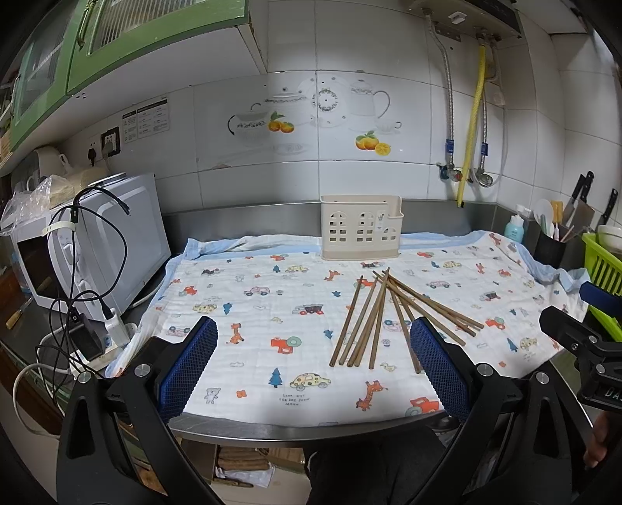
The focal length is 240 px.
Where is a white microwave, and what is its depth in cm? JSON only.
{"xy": [145, 230], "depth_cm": 46.4}
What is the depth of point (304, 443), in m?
0.21
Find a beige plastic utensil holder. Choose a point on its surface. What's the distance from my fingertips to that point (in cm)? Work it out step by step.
Where the fingertips would meet: pixel (313, 313), depth: about 13.1 cm
Beige plastic utensil holder: pixel (361, 227), depth: about 53.1 cm
Forward = object depth - fingertip depth = 53.1 - 13.1 = 40.0 cm
Right of the fingertips: about 10.9 cm
Down from the fingertips: about -9.0 cm
Distance = sqrt(forward^2 + right^2 + down^2) = sqrt(40.0^2 + 10.9^2 + (-9.0)^2) = 42.4 cm
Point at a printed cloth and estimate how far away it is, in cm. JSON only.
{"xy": [277, 302], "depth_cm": 43.1}
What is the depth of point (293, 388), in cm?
26.9
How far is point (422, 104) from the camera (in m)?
0.54
